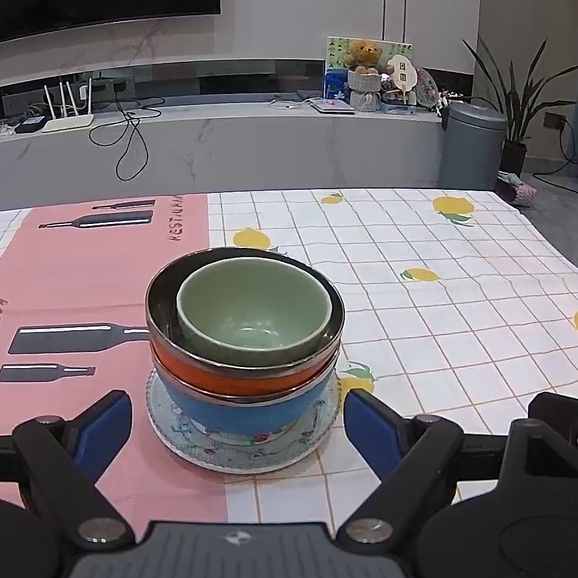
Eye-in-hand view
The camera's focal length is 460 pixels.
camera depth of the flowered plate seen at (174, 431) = 317 mm.
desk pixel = (449, 309)
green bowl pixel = (252, 317)
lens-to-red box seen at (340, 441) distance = Not in view.
